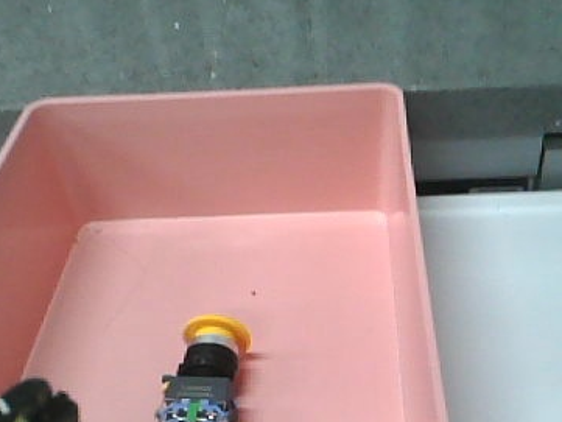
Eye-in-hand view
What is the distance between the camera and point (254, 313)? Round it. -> 47 cm.
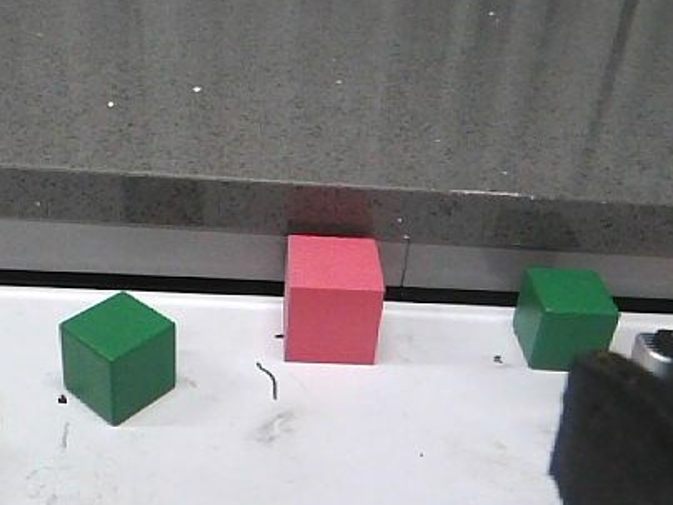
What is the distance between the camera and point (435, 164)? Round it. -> 58 cm.
